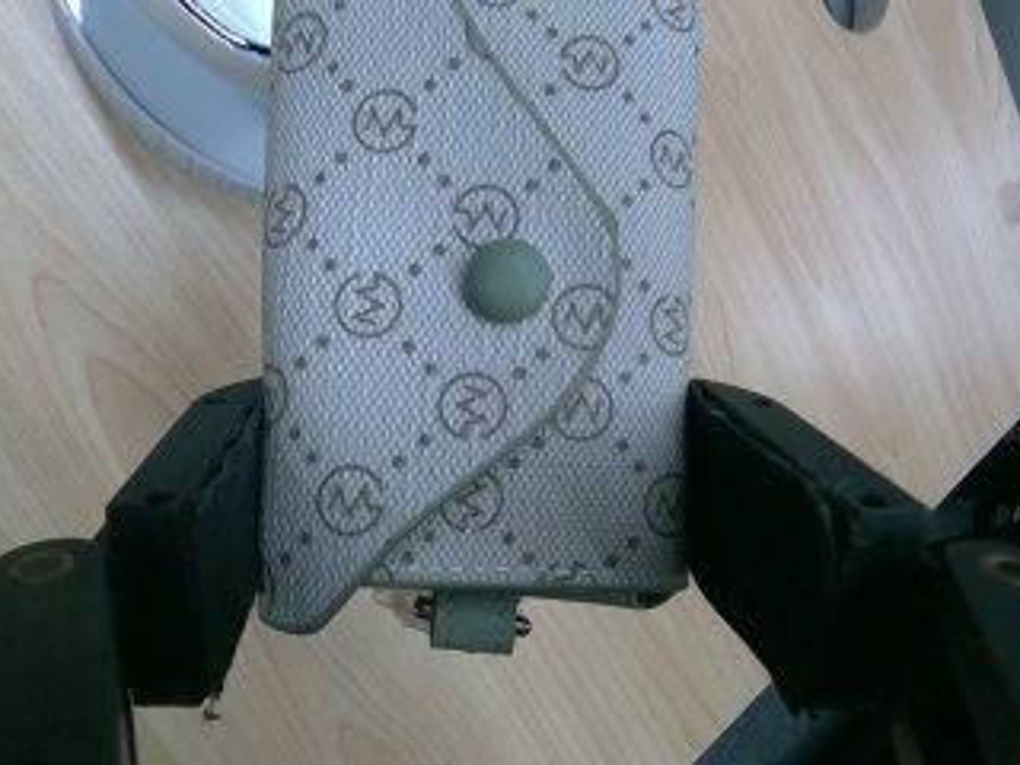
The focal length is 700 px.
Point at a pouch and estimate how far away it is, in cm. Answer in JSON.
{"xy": [476, 301], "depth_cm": 8.4}
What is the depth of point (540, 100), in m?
0.086
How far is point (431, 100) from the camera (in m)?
0.086
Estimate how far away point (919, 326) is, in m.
0.343
